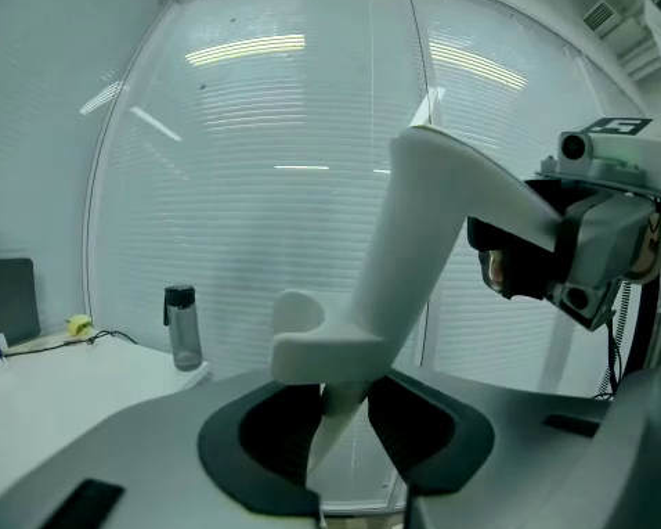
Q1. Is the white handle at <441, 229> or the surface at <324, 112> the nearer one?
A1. the white handle at <441, 229>

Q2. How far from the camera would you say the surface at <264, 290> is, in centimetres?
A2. around 50.8 centimetres

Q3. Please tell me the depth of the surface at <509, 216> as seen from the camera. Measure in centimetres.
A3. around 6.0 centimetres

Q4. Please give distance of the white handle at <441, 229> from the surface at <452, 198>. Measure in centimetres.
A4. around 1.1 centimetres

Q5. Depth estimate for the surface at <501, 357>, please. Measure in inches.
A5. around 19.3 inches

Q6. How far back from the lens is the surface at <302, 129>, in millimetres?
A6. around 474 millimetres

